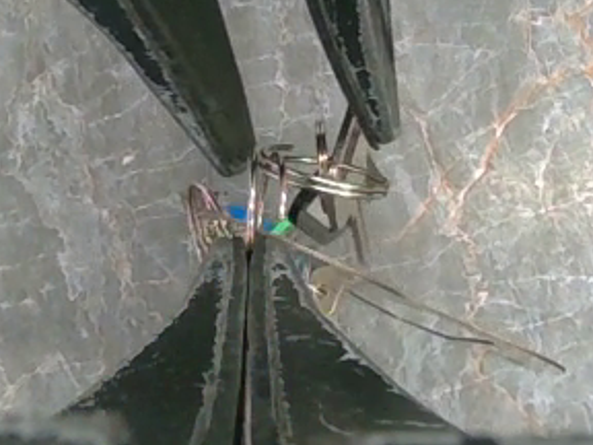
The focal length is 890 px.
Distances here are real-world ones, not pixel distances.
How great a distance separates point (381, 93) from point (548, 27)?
0.22 meters

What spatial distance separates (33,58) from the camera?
0.37 metres

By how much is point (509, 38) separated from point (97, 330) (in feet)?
0.64

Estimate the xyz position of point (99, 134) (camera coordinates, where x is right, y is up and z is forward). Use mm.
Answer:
(-81, 36, 363)

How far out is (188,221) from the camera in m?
0.35

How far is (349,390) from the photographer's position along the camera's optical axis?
88 millimetres

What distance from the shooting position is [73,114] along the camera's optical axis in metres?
0.37

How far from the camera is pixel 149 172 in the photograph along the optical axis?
1.172 feet

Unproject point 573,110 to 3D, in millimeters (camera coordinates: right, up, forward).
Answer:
(103, 42, 334)

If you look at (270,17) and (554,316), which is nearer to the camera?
(554,316)

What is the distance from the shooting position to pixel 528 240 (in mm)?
330

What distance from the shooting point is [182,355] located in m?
0.10

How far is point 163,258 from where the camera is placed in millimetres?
350

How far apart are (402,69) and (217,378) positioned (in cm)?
27.1

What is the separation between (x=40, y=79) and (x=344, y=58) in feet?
0.86

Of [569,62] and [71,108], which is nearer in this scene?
[569,62]
